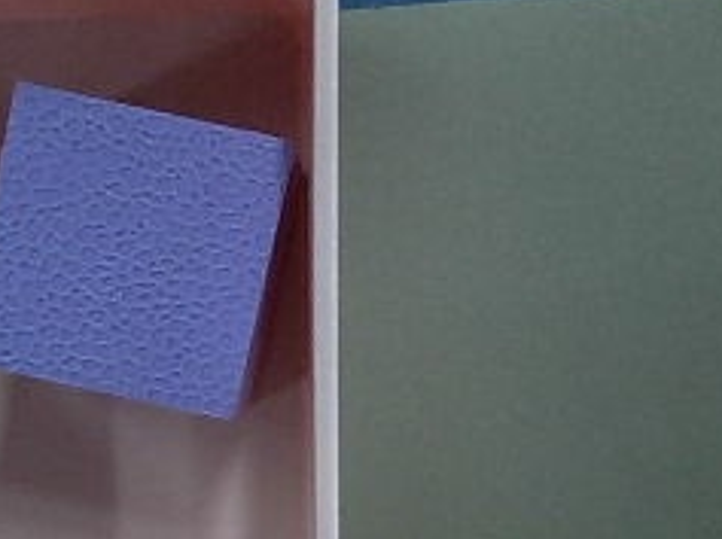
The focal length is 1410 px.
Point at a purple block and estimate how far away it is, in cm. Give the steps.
Location: (132, 214)
Edge pixels: (99, 388), (158, 114)
Span in pixels = √((158 − 99)² + (388 − 114)²) = 280 px
Physical span ≈ 5.9 cm
Depth = focal length × physical span / span in pixels = 1410 × 5.9 / 280 = 29.7 cm
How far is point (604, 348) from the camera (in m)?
0.36
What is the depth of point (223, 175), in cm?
29.9
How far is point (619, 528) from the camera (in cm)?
35.7
